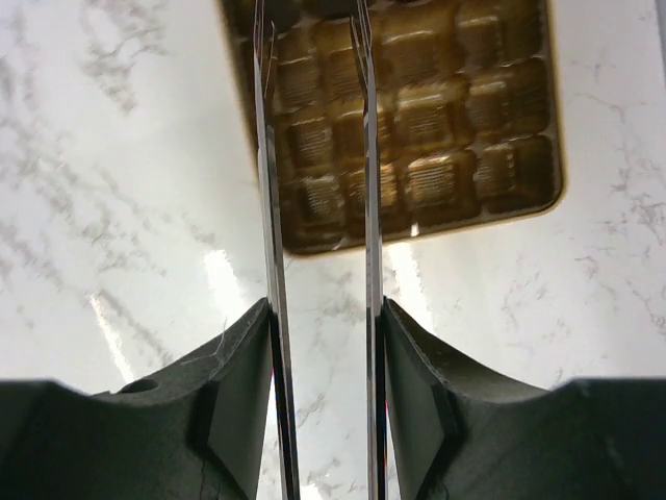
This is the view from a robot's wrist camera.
Along the camera's viewing axis, the gold tray seen at 437,115 is 26.7 centimetres out.
Pixel 433,313 lies at roughly 31.9 centimetres from the camera.
The segment joining pixel 433,313 and the gold tray seen at 437,115 has a length of 14.8 centimetres.
The z-distance from the camera to pixel 265,40 is 23.5 centimetres.
Measured from the camera, pixel 481,240 is 30.5 centimetres away.
Of pixel 103,326 and pixel 144,45, the one nearer the lens is pixel 144,45.
Measured from the camera, pixel 131,81 is 29.1 centimetres away.
